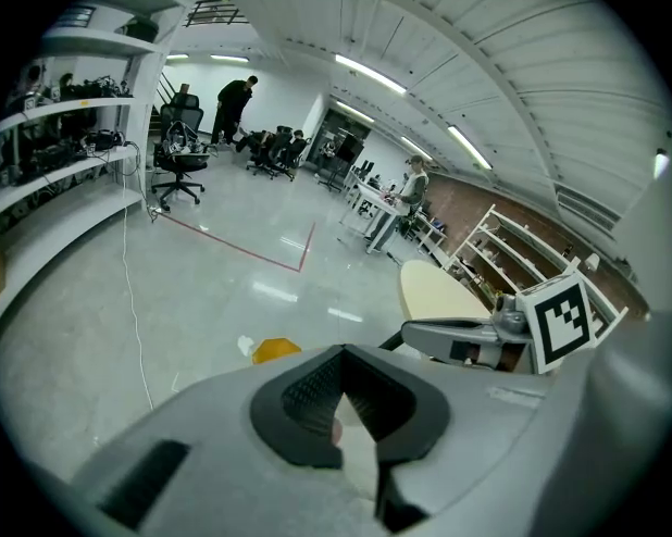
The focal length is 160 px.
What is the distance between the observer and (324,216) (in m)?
2.877

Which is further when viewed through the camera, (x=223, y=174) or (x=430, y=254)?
(x=430, y=254)

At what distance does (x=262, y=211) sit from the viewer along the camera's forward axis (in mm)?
2039

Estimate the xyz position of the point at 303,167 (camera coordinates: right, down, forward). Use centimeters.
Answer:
(-126.7, -393.7, 578.1)

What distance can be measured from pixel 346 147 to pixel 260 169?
2.477 m

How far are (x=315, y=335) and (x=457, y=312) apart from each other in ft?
2.841

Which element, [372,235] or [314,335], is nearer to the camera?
[314,335]

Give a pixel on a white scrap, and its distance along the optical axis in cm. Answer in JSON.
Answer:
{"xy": [244, 346], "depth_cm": 81.3}

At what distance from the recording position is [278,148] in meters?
2.908

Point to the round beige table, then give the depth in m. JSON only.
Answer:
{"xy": [432, 291], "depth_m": 0.636}

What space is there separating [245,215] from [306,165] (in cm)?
519.9

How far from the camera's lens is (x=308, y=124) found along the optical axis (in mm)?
3729

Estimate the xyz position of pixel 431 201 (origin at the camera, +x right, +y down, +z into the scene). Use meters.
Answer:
(3.584, -2.537, 5.424)

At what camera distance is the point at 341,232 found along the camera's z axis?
106.34 inches

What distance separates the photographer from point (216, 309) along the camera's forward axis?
882 mm

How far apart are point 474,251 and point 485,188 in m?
1.988

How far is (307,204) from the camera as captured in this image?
2.963 meters

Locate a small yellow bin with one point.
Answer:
(276,350)

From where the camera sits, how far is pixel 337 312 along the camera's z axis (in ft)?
4.371
